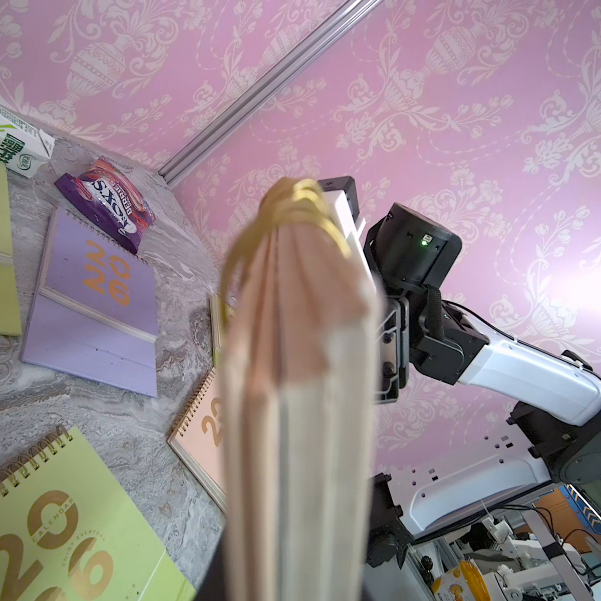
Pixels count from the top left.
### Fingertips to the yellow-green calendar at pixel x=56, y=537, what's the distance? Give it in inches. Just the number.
9.7

